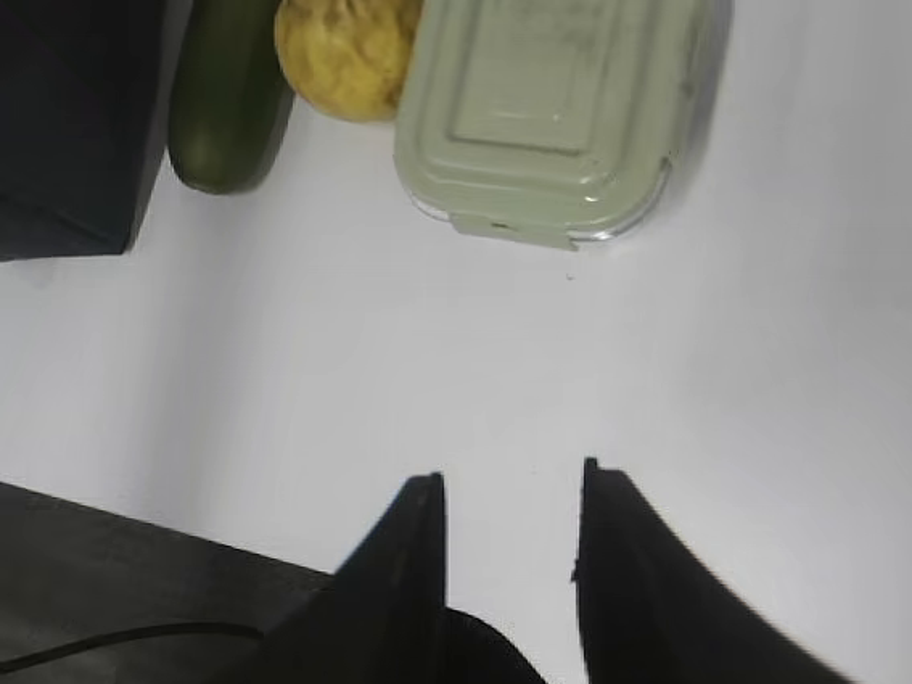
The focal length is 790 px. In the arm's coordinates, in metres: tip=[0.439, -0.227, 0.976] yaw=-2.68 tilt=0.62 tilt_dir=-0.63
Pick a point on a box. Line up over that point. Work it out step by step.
Box: at (554, 108)
Where the gripper would land: (655, 477)
Gap right in the image ~ -0.024 m
Gap up in the image ~ 0.126 m
Image right, in the arm's axes = (cos(yaw), sin(yaw)) = (cos(-2.68), sin(-2.68)) = (-0.895, -0.445)
Image up, in the arm's axes = (-sin(yaw), cos(yaw)) = (0.445, -0.895)
Move = gap right * image right + gap up * image up = -0.024 * (-0.895, -0.445) + 0.126 * (0.445, -0.895) = (0.078, -0.102) m
Goal = tip + move = (0.439, -0.227) + (0.078, -0.102) = (0.517, -0.329) m
Length of the move = sqrt(0.078**2 + (-0.102)**2) = 0.128 m
Lined up already (within 0.02 m)? 0.128 >= 0.02, so no
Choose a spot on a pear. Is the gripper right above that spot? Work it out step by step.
Pear: at (341, 57)
Where the gripper would land: (655, 477)
Gap right in the image ~ -0.110 m
Gap up in the image ~ 0.161 m
Image right, in the arm's axes = (cos(yaw), sin(yaw)) = (cos(-2.68), sin(-2.68)) = (-0.895, -0.445)
Image up, in the arm's axes = (-sin(yaw), cos(yaw)) = (0.445, -0.895)
Move = gap right * image right + gap up * image up = -0.110 * (-0.895, -0.445) + 0.161 * (0.445, -0.895) = (0.170, -0.095) m
Goal = tip + move = (0.439, -0.227) + (0.170, -0.095) = (0.609, -0.322) m
Length of the move = sqrt(0.170**2 + (-0.095)**2) = 0.195 m
Lined up (within 0.02 m)? 0.195 >= 0.02, so no
